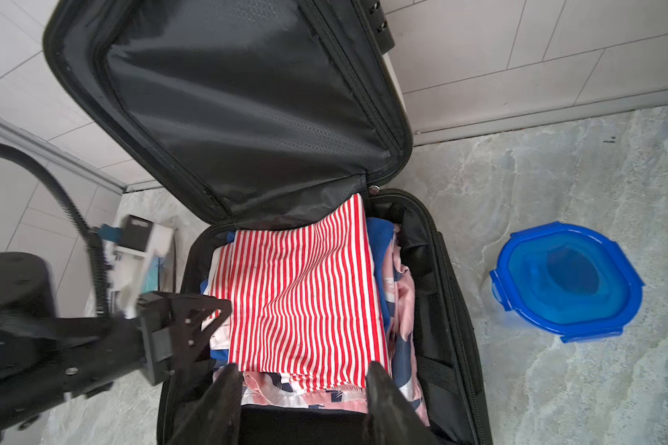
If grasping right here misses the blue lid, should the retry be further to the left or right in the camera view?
Right
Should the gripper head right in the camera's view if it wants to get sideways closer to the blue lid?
Yes
